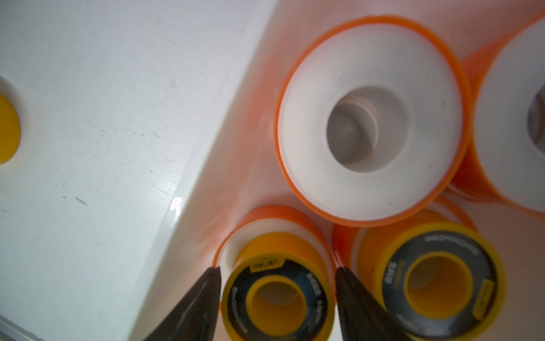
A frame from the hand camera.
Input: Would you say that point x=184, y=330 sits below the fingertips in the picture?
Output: yes
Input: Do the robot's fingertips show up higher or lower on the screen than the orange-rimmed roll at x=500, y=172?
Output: lower
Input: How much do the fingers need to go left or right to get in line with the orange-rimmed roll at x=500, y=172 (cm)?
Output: 8.5 centimetres right
